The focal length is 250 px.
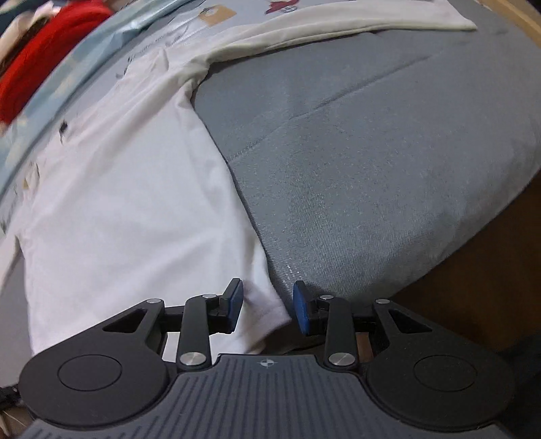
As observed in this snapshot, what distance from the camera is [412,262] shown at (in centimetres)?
16.9

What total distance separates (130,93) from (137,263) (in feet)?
0.961

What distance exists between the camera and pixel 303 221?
7.89 inches

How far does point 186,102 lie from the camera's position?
283 mm

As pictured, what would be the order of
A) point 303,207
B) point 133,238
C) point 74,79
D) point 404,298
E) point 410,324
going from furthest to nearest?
point 74,79 > point 133,238 > point 303,207 > point 404,298 > point 410,324

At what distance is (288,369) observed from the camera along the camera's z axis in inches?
2.14

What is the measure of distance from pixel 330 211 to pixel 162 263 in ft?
0.527

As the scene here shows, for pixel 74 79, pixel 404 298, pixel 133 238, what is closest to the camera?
pixel 404 298

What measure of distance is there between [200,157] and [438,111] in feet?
0.839

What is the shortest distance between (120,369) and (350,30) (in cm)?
39.9

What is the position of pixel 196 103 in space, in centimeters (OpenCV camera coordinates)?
(-8.8, -15.4, 28.5)

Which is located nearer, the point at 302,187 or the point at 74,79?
the point at 302,187

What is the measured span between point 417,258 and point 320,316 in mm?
124

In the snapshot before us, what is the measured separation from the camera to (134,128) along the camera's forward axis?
299 mm

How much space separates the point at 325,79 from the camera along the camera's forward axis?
0.807 feet

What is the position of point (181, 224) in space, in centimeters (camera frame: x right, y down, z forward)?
(-8.1, -0.1, 23.1)

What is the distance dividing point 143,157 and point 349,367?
0.304 m

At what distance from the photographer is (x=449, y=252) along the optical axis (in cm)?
16.5

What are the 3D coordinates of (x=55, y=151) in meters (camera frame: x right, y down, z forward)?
(-0.477, -0.168, 0.406)

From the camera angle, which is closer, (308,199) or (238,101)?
(308,199)

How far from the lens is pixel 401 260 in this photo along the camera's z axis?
171 millimetres

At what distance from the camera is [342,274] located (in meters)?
0.177
